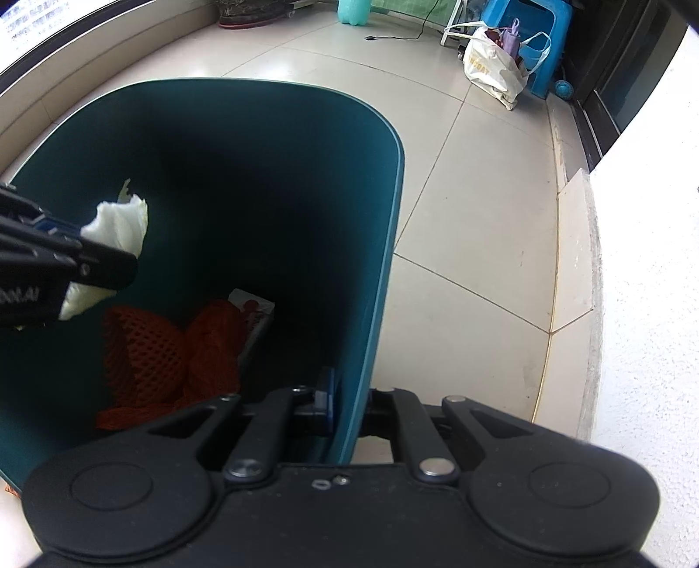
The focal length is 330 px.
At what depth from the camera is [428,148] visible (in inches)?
22.47

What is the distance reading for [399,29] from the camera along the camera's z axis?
0.95 meters

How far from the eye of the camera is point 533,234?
1.682ft

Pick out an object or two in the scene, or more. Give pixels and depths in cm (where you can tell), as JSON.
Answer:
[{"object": "carton", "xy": [256, 313], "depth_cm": 31.3}, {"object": "dark green bin", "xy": [375, 261]}]

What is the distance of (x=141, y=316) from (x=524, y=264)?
53.0 cm

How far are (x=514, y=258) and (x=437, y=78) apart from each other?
633 millimetres

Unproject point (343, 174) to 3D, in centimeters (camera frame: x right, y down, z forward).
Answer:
(-0.2, -6.9, 16.7)

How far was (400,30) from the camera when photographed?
0.94 metres

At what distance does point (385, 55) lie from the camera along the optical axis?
0.78 m

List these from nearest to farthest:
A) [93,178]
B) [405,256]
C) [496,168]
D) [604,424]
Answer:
[93,178] < [604,424] < [405,256] < [496,168]

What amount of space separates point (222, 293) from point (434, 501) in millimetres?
309

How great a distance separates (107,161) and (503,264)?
1.688 ft

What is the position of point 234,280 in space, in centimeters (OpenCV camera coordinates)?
(-11.1, -2.1, 30.4)

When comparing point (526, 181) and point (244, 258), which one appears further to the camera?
point (526, 181)

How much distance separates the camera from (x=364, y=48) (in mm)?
786

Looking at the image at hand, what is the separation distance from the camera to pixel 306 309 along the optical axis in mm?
310

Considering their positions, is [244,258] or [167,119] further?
[244,258]

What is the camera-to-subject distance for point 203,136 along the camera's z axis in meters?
0.17
